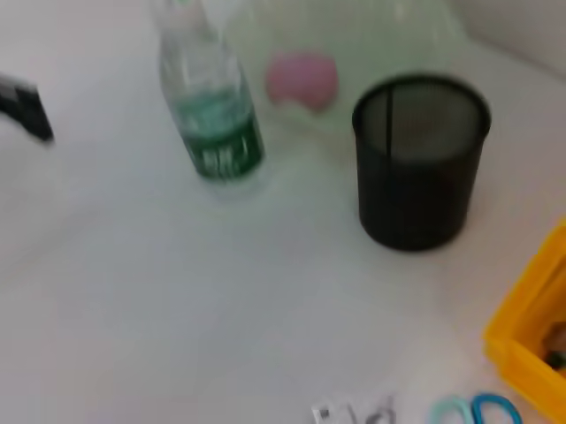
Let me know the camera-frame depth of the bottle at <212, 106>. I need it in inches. It's 15 inches away.
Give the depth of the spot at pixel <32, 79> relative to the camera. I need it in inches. Depth: 23 inches.
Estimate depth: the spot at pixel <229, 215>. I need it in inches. The camera is 17 inches from the spot at pixel <229, 215>.
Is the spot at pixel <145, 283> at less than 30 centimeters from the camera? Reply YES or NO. NO
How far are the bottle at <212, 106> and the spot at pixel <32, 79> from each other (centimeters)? approx 32 centimeters
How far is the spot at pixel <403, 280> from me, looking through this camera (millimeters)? Maybe 378 millimeters.
